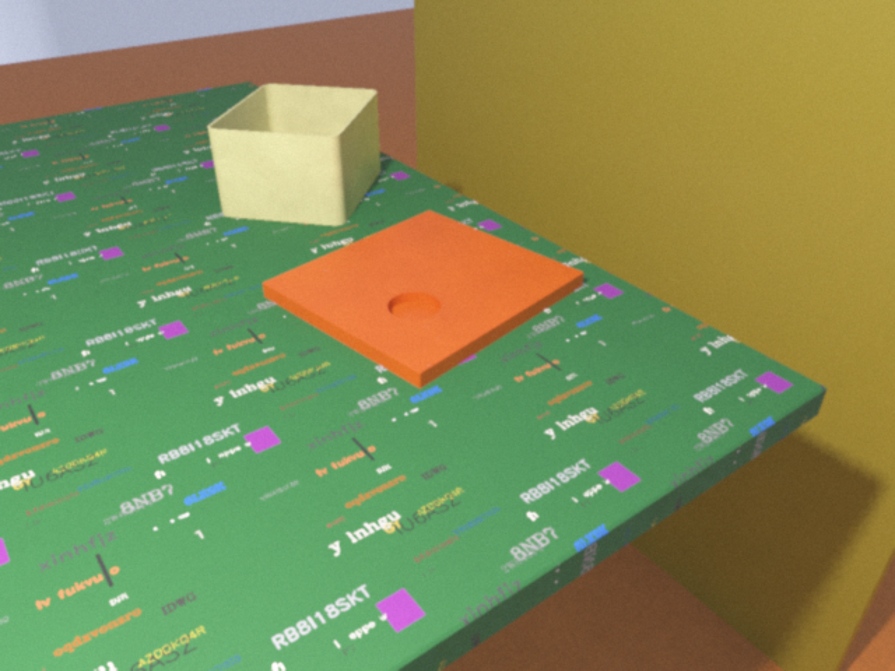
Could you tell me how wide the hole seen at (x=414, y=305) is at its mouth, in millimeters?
46
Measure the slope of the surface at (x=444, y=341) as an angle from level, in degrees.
0
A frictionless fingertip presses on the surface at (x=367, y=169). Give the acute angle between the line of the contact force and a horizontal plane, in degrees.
0
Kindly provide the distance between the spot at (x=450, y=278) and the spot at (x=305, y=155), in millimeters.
217
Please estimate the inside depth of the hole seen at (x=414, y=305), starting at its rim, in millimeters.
10
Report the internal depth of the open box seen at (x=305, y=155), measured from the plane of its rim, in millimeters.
95
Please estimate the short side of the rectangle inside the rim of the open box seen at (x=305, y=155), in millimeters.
137
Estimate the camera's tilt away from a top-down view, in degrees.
56
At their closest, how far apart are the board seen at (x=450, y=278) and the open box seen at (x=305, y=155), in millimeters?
65
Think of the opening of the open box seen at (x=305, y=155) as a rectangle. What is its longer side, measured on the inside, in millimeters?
166
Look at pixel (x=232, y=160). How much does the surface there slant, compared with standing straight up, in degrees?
0
